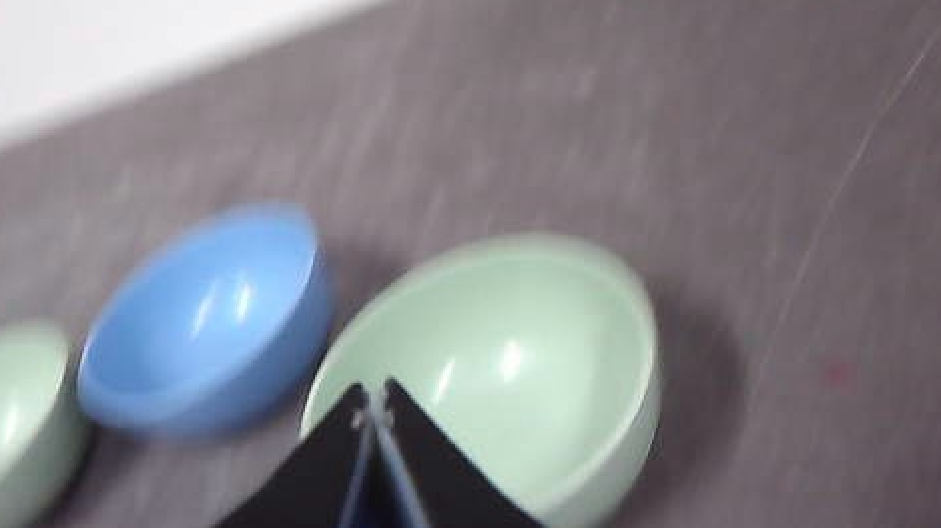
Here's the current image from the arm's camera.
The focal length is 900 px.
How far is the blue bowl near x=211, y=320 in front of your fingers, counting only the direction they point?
342 mm

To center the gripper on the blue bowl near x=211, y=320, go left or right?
left

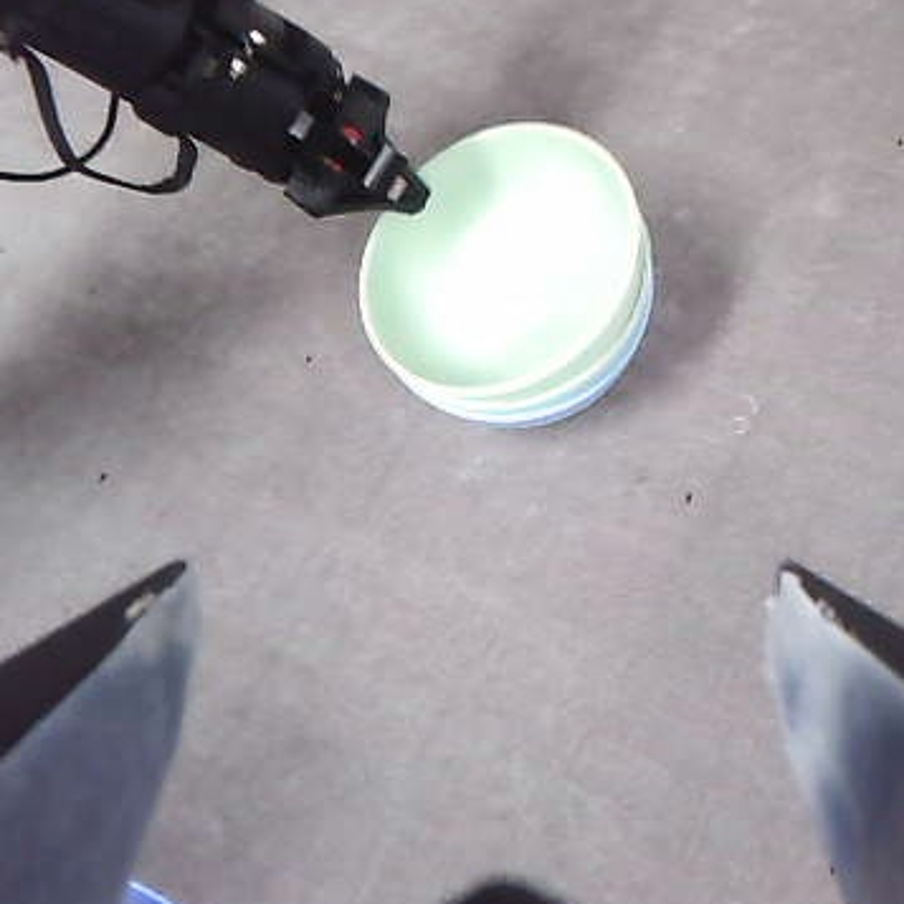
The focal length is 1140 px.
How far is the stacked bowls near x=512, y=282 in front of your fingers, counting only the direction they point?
428 mm

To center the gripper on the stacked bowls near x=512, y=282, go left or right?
right

